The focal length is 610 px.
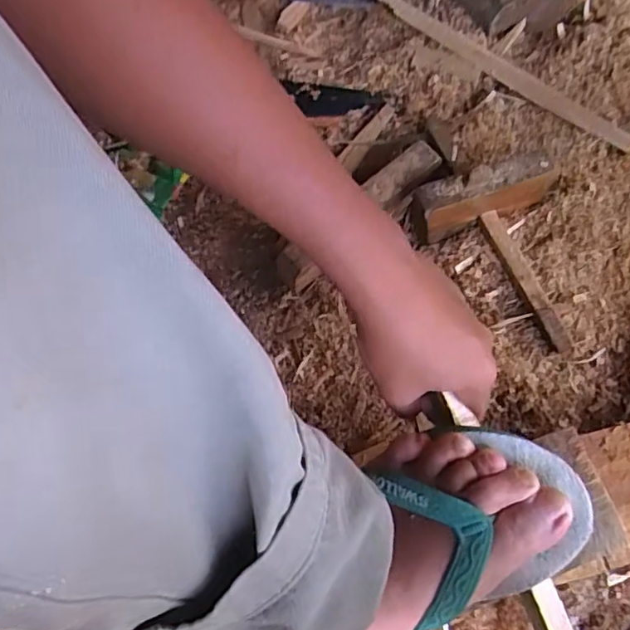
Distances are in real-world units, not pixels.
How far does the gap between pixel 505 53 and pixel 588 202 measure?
20.7cm

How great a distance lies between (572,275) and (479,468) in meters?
0.297

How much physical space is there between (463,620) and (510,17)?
604 mm

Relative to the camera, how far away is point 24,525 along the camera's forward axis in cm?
15.7

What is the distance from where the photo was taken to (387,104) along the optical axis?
2.177 ft

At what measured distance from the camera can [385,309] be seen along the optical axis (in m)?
0.340

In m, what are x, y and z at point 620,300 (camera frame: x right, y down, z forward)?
(0.282, -0.013, 0.557)

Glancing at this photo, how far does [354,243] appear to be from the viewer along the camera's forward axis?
32.2cm

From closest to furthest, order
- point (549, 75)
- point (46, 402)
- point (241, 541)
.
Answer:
1. point (46, 402)
2. point (241, 541)
3. point (549, 75)

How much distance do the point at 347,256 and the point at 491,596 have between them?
20.6 cm

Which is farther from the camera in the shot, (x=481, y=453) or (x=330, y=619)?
(x=481, y=453)

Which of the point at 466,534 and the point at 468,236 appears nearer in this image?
the point at 466,534

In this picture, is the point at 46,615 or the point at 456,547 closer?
the point at 46,615

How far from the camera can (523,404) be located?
0.521m

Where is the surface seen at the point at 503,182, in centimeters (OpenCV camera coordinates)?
(16.9, -11.9, 54.7)

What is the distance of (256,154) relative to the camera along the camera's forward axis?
11.41 inches

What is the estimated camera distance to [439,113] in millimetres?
656

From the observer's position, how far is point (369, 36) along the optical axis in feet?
2.343

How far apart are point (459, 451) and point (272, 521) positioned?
6.48 inches

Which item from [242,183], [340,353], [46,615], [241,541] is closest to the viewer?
[46,615]

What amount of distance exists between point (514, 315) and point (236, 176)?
0.348 meters

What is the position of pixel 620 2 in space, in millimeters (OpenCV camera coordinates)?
(356, -364, 712)

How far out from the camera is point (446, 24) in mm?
692
